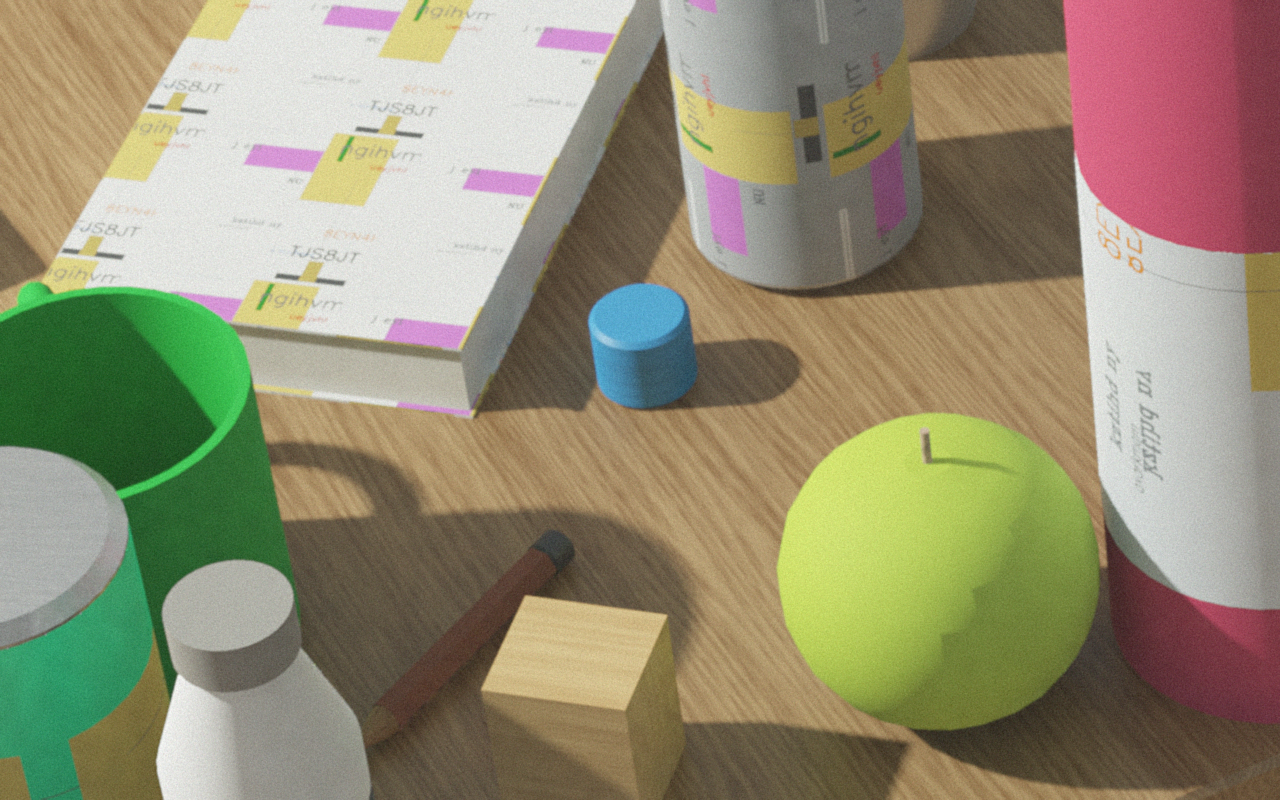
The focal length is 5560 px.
From where this photo was taken, how far away is the pencil @ <467, 636>? Use a full sentence. The image puts the pencil @ <467, 636> at a depth of 1.46 m.
How far away from the viewer does the spot at <229, 778> sit? Use a full sentence. The spot at <229, 778> appears at a camera distance of 1.27 m.
What's the distance to the cylinder @ <643, 346> from the camera position? Use a full sentence. The cylinder @ <643, 346> is at a depth of 1.52 m.
Which one is deeper in the image, the spot at <309, 706> or the spot at <982, 303>? Use a full sentence. Comparing how far the spot at <982, 303> and the spot at <309, 706> are from the camera, the farther is the spot at <982, 303>.
